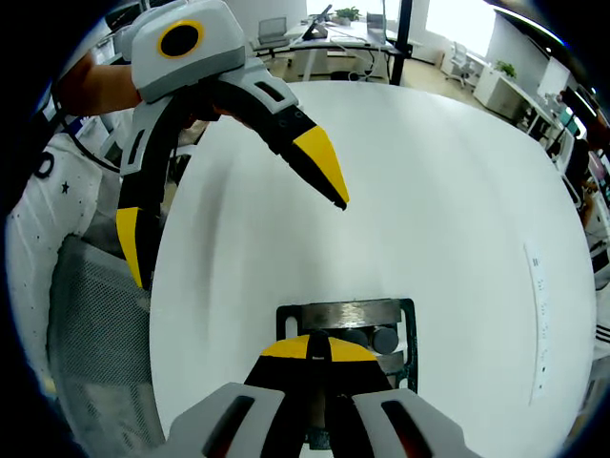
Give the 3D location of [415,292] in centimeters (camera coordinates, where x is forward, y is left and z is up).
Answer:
(19.2, -11.0, -5.5)

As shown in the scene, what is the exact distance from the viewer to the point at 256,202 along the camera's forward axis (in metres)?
0.25

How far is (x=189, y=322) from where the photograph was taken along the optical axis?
0.635 ft

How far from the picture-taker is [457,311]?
0.18 m

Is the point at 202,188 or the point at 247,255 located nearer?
the point at 247,255

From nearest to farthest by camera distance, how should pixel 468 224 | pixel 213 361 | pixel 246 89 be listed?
1. pixel 246 89
2. pixel 213 361
3. pixel 468 224

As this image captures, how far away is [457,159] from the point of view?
0.27 metres

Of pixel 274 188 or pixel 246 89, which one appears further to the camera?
pixel 274 188

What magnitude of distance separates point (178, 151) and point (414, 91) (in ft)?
2.65

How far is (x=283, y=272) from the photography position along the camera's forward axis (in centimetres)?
21.2

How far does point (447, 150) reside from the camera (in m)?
0.27

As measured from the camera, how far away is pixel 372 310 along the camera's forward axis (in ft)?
0.49

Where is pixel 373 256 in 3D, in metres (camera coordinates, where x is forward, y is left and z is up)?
(0.212, -0.065, -0.017)

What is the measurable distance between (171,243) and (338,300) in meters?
0.24

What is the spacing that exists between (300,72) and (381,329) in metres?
2.83

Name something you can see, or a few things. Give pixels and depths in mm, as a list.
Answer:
- vise (343, 311): 151 mm

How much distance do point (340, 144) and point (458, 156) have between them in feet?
0.71

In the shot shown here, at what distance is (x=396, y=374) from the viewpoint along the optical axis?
13.3 cm
